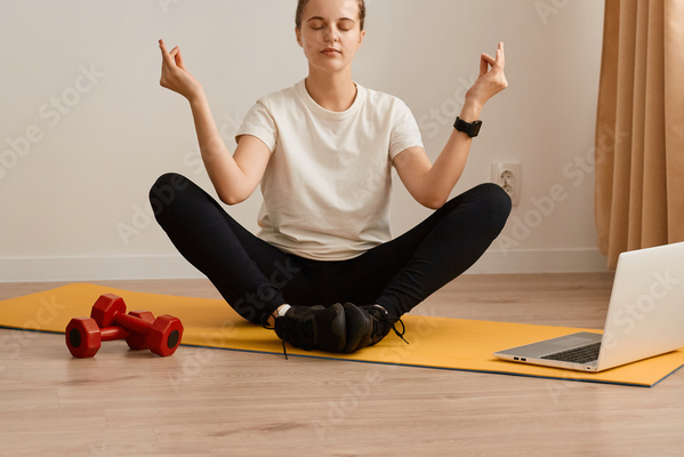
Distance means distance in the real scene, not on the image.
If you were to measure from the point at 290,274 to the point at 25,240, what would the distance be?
103cm

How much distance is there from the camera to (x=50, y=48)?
293 cm

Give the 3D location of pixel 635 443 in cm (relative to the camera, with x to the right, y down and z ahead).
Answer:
(46, 34, 165)

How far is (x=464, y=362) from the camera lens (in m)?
2.11

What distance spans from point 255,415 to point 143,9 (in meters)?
1.61

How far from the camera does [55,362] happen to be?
6.83ft

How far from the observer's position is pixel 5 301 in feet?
8.76

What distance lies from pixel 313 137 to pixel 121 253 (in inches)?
38.1

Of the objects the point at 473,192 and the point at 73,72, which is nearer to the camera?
the point at 473,192

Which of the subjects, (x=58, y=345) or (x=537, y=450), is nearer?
(x=537, y=450)

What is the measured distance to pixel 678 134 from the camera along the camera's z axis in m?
2.72

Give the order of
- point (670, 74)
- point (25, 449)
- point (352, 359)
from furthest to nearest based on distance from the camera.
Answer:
point (670, 74)
point (352, 359)
point (25, 449)

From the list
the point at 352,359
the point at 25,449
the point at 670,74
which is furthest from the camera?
the point at 670,74

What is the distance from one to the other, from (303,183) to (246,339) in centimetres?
38

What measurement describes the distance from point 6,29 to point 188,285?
912 millimetres

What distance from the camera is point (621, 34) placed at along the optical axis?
296 cm

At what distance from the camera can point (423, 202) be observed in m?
2.36

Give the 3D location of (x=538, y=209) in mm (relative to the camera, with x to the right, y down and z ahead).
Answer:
(631, -62, 3340)

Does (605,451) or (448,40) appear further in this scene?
(448,40)

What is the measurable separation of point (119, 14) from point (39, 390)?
1.43 meters

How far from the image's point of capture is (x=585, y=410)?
5.96 ft

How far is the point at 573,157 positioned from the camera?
10.9 feet

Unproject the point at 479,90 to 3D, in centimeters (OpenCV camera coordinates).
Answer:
(29, -30, 220)
